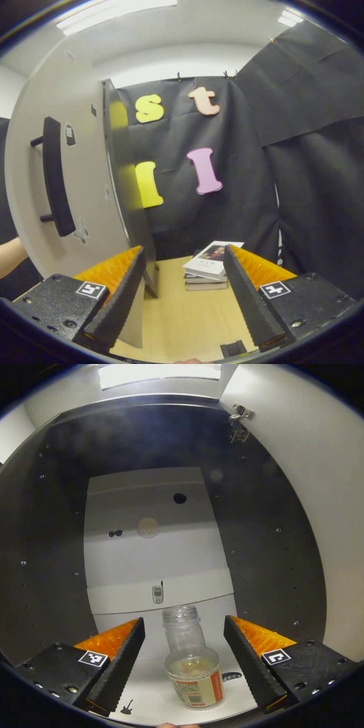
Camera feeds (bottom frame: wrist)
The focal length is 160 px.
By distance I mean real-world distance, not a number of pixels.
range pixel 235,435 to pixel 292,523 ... 20.3 centimetres
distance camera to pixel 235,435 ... 21.3 centimetres
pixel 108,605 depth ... 29.1 centimetres
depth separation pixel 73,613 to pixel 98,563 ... 10.1 centimetres
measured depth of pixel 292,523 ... 15.8 centimetres
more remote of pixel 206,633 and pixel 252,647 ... pixel 206,633
